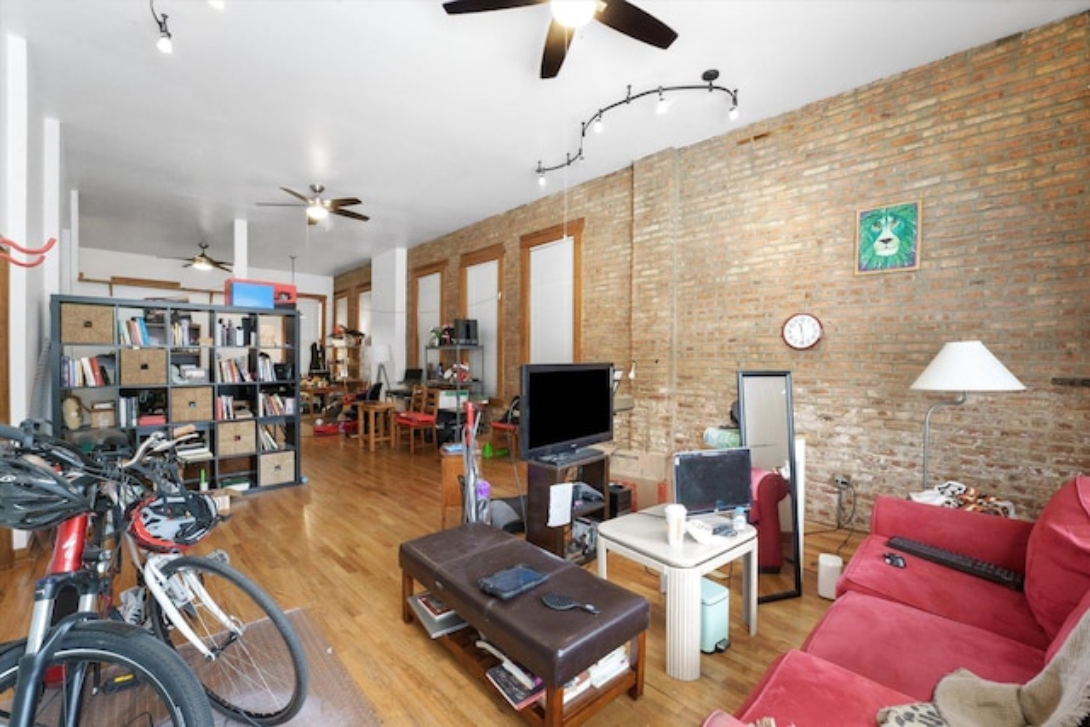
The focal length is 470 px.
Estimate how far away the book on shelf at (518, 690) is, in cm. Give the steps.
Edges: (485, 671), (544, 695)
Physical size ≈ 22.8 cm
Apparent size = √((544 - 485)² + (695 - 671)²) = 64 px
Depth = focal length × physical size / apparent size = 470 × 22.8 / 64 = 167.4 cm
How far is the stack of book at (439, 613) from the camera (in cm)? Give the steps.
Edges: (419, 592), (450, 634)
Physical size ≈ 23.6 cm
Apparent size = √((450 - 419)² + (634 - 592)²) = 52 px
Depth = focal length × physical size / apparent size = 470 × 23.6 / 52 = 213.3 cm
